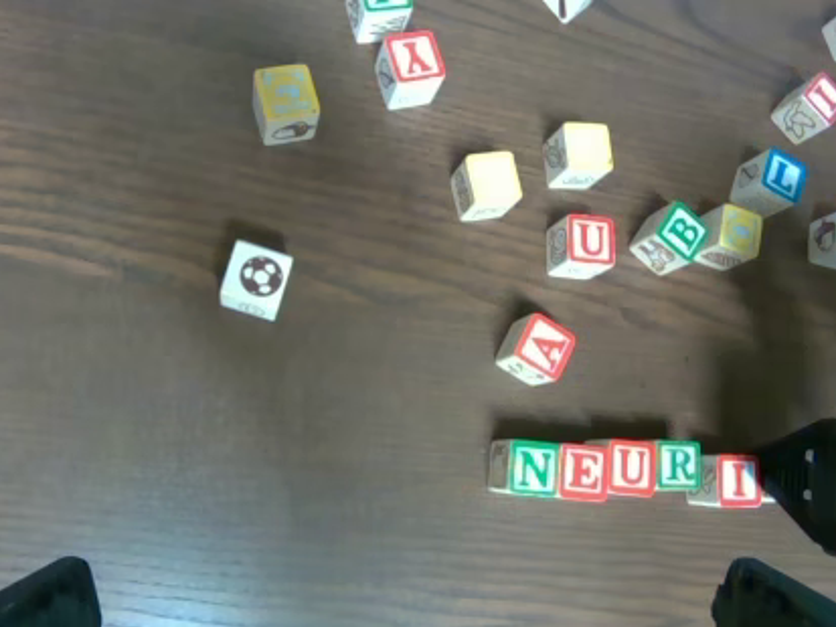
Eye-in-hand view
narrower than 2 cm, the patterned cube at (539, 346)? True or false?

false

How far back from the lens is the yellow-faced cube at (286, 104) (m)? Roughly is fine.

0.35 m

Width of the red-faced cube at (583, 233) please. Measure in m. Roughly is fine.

0.04 m

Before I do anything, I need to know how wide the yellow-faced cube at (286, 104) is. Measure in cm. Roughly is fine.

3 cm

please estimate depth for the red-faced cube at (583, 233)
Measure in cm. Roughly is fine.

39 cm

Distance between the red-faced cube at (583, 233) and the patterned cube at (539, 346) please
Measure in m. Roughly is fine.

0.08 m

